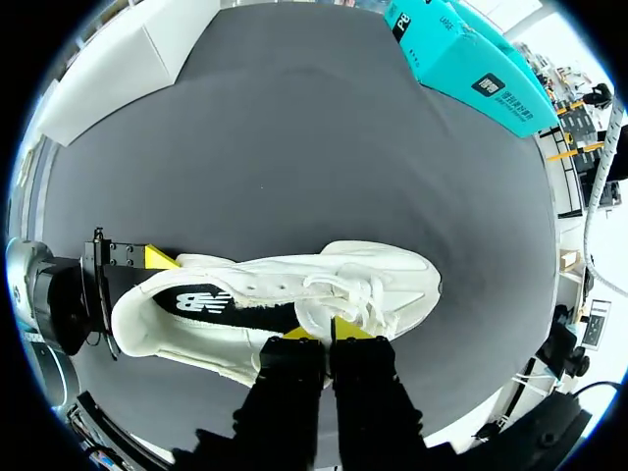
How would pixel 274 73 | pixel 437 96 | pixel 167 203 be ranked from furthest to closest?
1. pixel 437 96
2. pixel 274 73
3. pixel 167 203

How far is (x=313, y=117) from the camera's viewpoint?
0.701ft

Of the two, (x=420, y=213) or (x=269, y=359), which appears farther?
(x=420, y=213)

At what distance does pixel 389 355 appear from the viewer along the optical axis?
80mm

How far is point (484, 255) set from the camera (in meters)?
0.264

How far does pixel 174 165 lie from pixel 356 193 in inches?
8.65

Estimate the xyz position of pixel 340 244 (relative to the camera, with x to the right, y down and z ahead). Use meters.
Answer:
(0.012, 0.003, 0.209)

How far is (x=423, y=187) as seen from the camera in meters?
0.240

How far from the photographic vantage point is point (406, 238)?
0.233 meters

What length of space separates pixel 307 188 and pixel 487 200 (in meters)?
0.296

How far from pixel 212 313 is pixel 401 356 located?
23.1 centimetres

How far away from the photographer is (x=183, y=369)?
17.4 cm

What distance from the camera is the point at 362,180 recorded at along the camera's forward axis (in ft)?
0.733

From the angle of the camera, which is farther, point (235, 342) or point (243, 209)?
point (243, 209)

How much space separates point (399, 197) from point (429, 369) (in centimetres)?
25.3

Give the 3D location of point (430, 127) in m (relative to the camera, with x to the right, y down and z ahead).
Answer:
(0.152, -0.172, 0.248)

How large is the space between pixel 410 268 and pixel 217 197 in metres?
0.203

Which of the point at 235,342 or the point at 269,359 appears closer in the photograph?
the point at 269,359

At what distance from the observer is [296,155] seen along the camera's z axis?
20.9cm

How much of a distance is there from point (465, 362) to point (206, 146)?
1.651ft

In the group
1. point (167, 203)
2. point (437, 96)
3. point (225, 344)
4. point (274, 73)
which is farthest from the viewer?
point (437, 96)

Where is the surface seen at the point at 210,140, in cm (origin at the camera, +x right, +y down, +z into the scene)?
(-13.7, -11.6, 18.9)

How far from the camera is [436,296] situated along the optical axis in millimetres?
176
